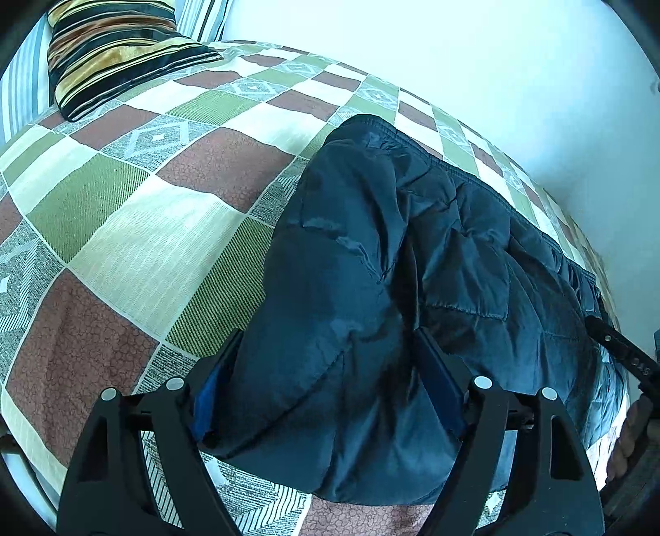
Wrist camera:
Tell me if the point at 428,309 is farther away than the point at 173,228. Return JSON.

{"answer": false}

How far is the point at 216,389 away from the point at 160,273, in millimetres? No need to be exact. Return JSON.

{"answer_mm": 86}

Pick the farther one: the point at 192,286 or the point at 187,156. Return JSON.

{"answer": "point at 187,156"}

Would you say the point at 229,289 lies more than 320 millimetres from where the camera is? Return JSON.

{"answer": false}

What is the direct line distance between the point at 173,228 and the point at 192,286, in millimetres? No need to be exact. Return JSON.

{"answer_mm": 48}

